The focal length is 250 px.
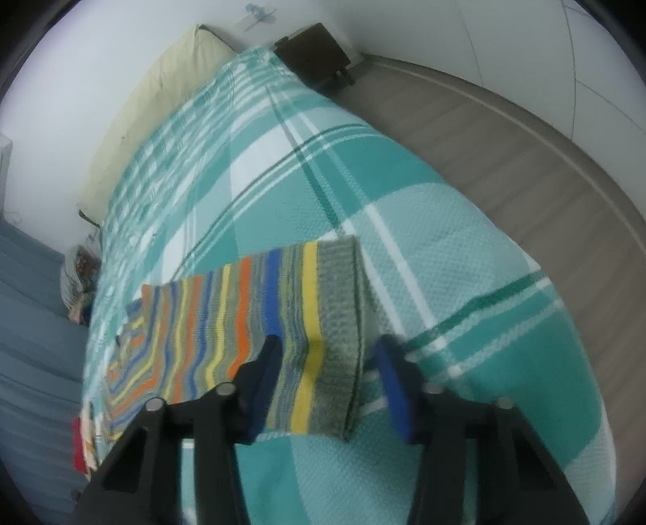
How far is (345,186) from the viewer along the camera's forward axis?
0.487 feet

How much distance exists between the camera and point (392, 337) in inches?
4.18

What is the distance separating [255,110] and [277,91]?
0.071 meters

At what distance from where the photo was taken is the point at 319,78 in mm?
1129

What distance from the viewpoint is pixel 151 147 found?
3.399 ft

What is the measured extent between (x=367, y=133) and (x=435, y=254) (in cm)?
12.1

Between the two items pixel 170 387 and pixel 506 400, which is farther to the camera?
pixel 170 387

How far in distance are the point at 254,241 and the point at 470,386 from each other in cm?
16.5

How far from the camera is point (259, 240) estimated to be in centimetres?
17.7

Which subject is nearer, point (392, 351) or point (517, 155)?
point (392, 351)

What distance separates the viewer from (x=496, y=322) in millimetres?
90

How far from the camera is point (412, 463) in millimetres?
82

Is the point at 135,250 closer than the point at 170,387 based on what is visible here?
No

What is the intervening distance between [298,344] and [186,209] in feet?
0.987

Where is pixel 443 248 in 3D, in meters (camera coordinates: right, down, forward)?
(0.057, -0.014, 0.111)

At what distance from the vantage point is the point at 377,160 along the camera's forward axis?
15.0 cm

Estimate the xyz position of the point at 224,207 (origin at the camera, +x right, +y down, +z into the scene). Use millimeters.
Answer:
(-103, -71, 231)
